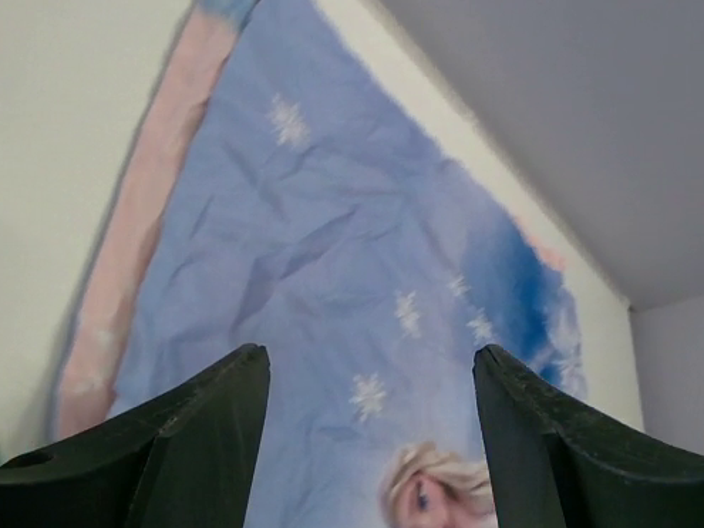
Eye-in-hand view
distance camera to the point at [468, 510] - 41.3 cm
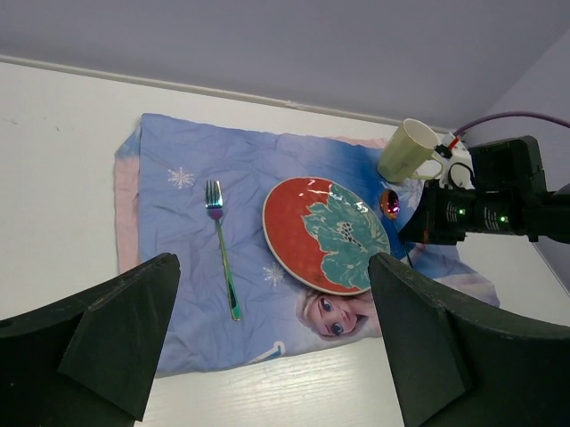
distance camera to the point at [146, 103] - 59.4 cm
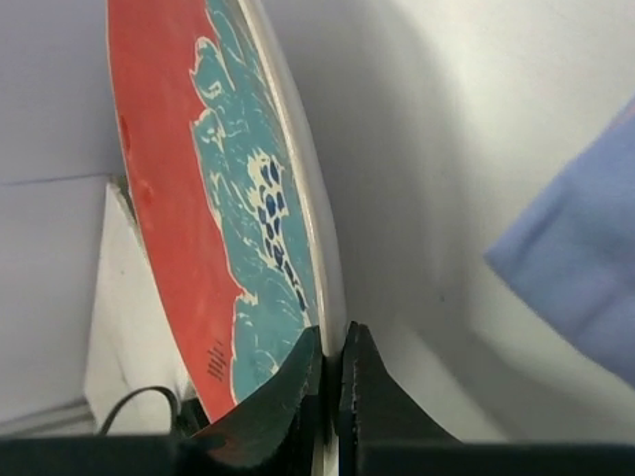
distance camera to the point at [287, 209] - 17.3 cm
